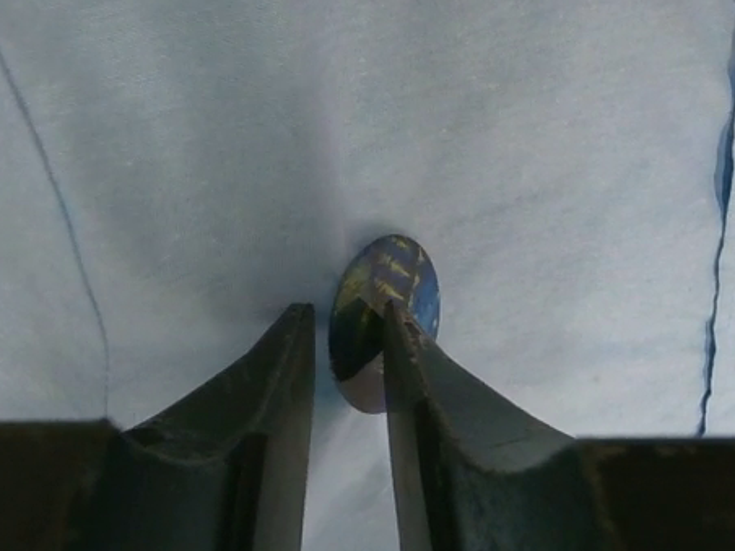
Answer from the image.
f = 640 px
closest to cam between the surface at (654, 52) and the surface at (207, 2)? surface at (207, 2)
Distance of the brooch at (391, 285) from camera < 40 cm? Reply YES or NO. YES
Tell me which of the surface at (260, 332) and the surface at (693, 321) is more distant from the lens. surface at (693, 321)
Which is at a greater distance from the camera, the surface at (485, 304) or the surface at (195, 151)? surface at (485, 304)
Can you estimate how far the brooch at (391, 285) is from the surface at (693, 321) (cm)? 10.6
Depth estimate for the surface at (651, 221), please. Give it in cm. 17.7
